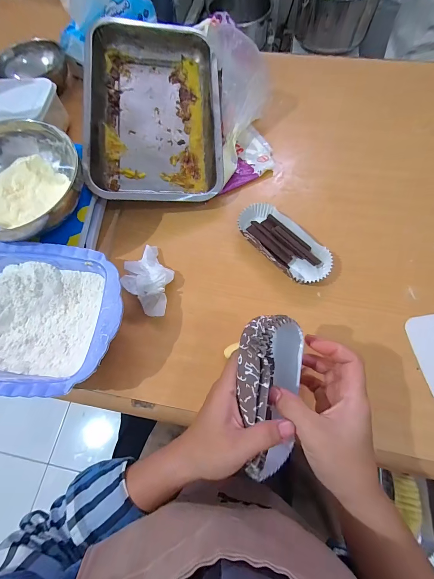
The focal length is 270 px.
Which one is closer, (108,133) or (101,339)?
(101,339)

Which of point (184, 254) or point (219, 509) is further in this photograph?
point (184, 254)

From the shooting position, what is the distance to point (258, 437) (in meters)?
0.225

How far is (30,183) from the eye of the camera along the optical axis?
0.391 m

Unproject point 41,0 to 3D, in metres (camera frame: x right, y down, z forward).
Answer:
(-0.497, -0.817, 0.777)

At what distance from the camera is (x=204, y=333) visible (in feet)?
1.240

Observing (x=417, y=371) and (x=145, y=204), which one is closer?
(x=417, y=371)

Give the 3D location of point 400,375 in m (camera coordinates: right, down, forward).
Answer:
(0.228, 0.108, 0.342)

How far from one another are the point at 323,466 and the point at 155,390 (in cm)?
20.6

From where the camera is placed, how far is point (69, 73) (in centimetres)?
55.1

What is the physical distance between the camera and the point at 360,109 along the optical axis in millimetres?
533

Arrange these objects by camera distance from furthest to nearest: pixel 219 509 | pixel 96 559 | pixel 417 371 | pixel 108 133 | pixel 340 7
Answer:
pixel 340 7, pixel 108 133, pixel 417 371, pixel 219 509, pixel 96 559

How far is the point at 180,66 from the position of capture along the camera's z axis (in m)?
0.479

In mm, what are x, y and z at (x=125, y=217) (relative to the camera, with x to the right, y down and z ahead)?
(-145, -113, 435)

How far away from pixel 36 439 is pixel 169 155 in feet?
4.350

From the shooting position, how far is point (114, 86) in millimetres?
455

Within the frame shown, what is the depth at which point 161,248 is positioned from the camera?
0.422 metres

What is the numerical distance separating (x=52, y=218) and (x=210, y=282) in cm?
21.9

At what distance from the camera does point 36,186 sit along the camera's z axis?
15.46 inches

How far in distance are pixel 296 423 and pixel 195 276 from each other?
0.240 m

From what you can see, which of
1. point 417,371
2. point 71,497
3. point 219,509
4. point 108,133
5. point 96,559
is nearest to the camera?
point 96,559

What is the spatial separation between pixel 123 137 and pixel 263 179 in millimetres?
238

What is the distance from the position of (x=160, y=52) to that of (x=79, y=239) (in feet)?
1.206
